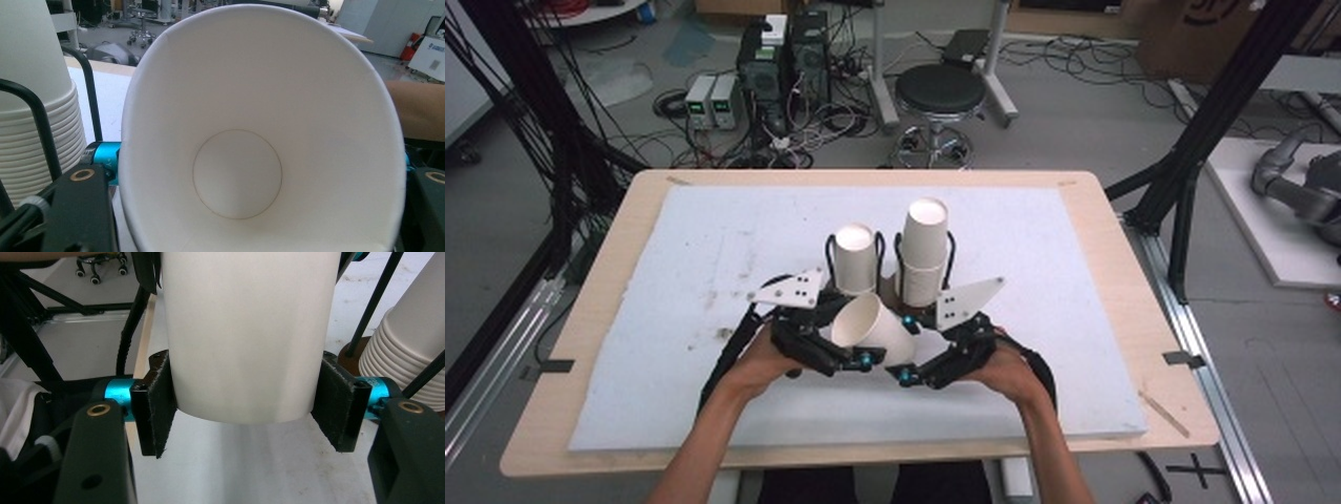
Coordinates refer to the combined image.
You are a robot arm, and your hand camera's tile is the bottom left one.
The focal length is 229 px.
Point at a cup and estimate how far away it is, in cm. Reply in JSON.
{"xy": [247, 331], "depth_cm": 7.0}
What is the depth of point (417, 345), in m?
0.148
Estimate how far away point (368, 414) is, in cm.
7.9
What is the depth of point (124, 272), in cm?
177.2
